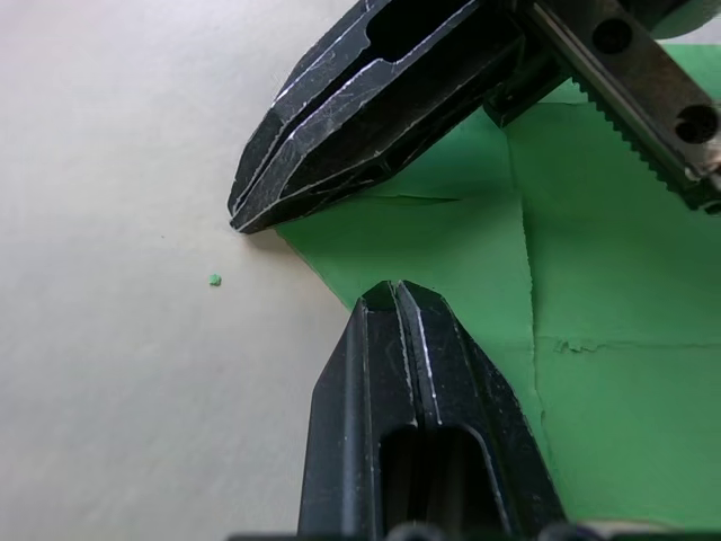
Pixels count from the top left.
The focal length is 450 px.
1. From the camera, how far is the point at column 110, row 107 in cm? No need to be exact. Answer in JSON.
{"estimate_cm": 13}
2. Estimate how far from the lens the point at column 443, row 61 is. Measure in cm. No need to be exact. Answer in JSON.
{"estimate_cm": 9}
3. Which is the closer of the two, the point at column 199, row 309 or the point at column 210, row 159? Answer in JSON.
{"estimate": "point at column 199, row 309"}
4. How far apart are the point at column 110, row 107 and the point at column 625, row 26 in real space, point to point in cm? No need to be exact. Answer in JSON.
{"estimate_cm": 13}
5. Quick one: depth of the point at column 152, row 481 in cm? No need to be exact. Answer in JSON.
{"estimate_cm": 9}
6. What's the depth to the point at column 300, row 159 in cm? No need to be exact. Answer in JSON.
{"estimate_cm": 9}
7. Estimate the distance that separates the point at column 300, row 159 and the point at column 443, row 61. Measure in cm. No need to be exact. Answer in JSON.
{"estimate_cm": 3}
8. What is the true 3D distance from the point at column 152, row 481 to the point at column 210, row 159 in cm? No need to be exact. Answer in JSON.
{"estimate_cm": 8}
